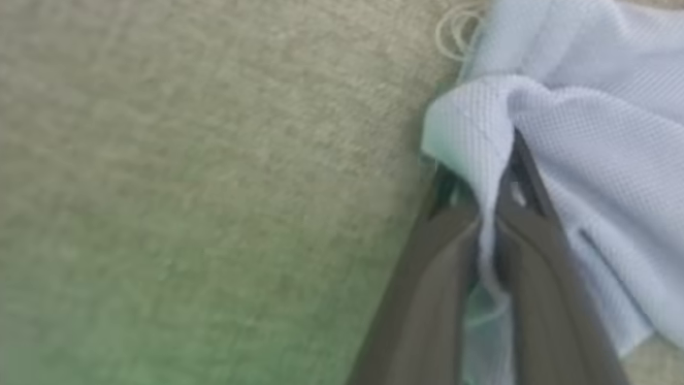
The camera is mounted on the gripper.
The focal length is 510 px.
how far is it the surface at (366, 284) to the surface at (612, 196)
Answer: 5.0 centimeters
Is the surface at (612, 196) farther from the camera than the surface at (533, 245)?
Answer: yes
what is distance of the surface at (23, 295) to the camera
Answer: 8.9 centimeters
Can you measure the surface at (519, 275) to the surface at (533, 245)?
Answer: 0.5 centimeters
